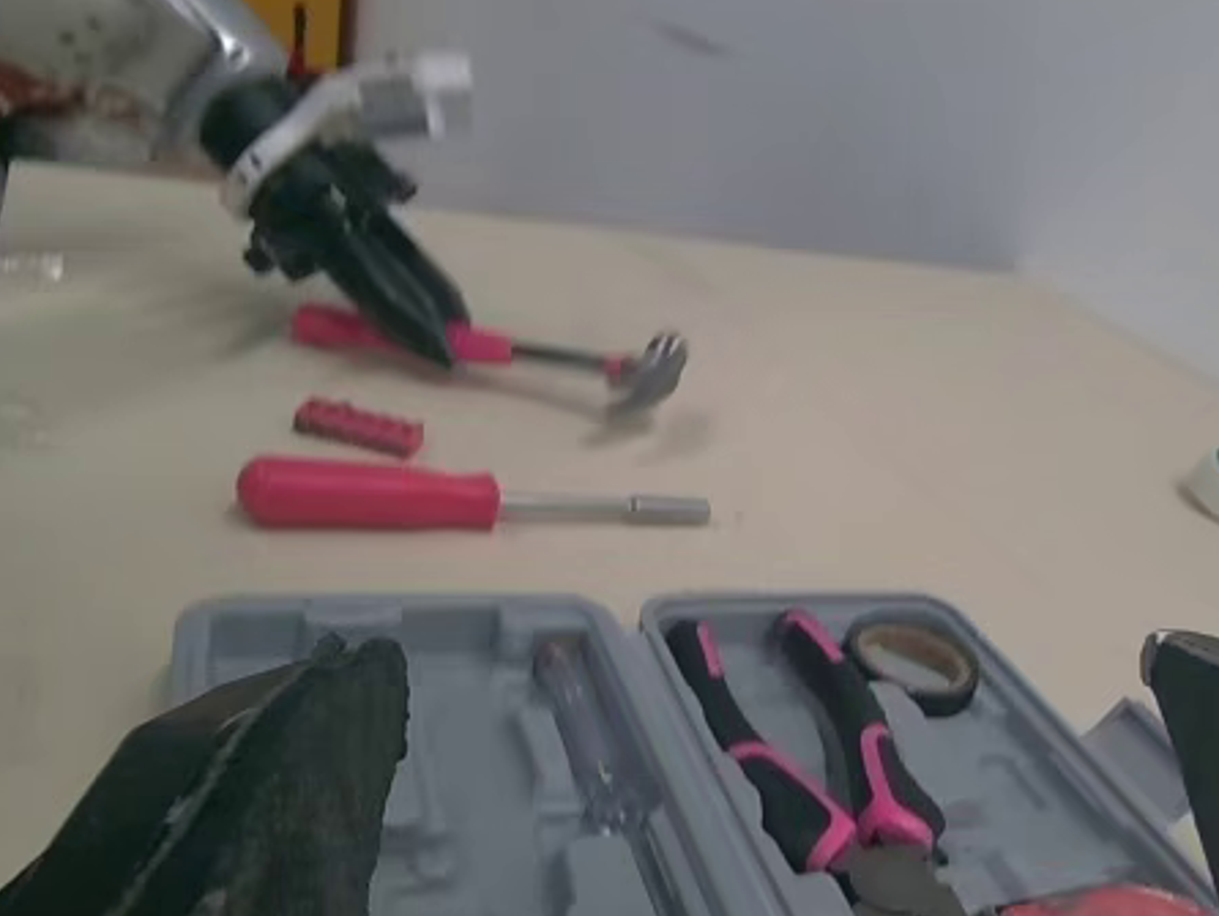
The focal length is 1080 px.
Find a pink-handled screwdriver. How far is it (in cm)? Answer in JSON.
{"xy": [285, 493], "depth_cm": 35.3}
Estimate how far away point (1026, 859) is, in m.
0.279
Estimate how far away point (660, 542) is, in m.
0.408
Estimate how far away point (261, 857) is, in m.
0.066
